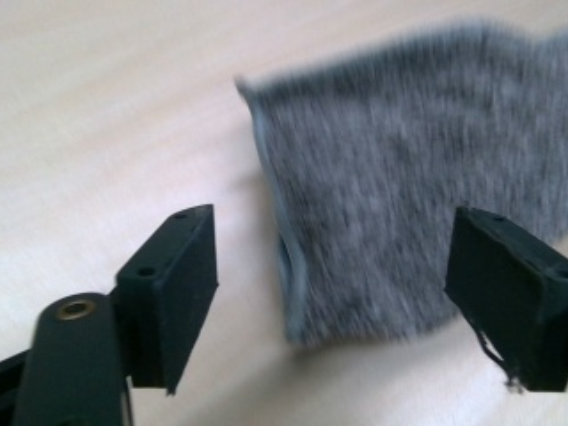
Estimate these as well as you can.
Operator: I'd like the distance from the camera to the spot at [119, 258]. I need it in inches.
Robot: Measured from the camera, the spot at [119, 258] is 6 in away.
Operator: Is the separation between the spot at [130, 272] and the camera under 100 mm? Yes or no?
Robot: yes
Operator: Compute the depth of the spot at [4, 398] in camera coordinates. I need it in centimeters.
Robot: The range from the camera to the spot at [4, 398] is 6 cm.
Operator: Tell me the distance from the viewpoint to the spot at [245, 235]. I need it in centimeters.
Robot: Measured from the camera, the spot at [245, 235] is 17 cm away.
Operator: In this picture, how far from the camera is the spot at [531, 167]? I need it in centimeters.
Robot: Relative to the camera, the spot at [531, 167] sits at a depth of 19 cm.
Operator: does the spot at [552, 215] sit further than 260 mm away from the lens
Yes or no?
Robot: no
